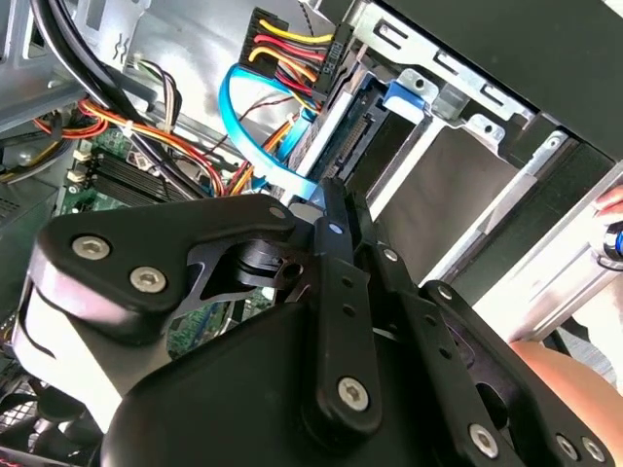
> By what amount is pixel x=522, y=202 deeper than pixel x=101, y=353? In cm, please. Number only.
9.6
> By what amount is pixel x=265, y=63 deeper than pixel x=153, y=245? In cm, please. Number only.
8.4
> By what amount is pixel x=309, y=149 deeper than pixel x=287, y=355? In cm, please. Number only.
10.7
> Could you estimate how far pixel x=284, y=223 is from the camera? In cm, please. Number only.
11.0
